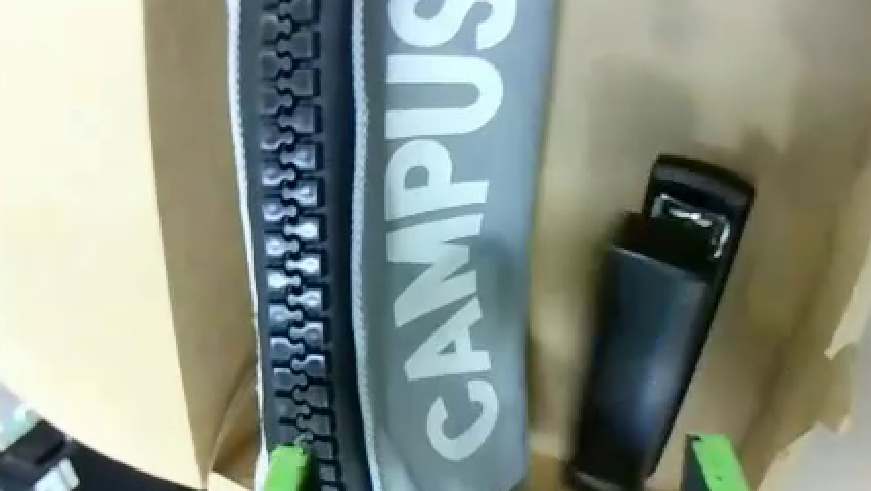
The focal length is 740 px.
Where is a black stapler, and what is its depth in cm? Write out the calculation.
Position in the image: (643, 332)
Edges: (595, 313), (703, 351)
Size in pixels = sqrt((703 - 595)^2 + (351 - 313)^2) = 114 px
Physical size: about 3.4 cm
Depth = focal length * physical size / size in pixels = 740 * 3.4 / 114 = 22.1 cm
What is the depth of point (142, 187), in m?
0.203
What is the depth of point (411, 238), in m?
0.214
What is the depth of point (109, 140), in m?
0.201
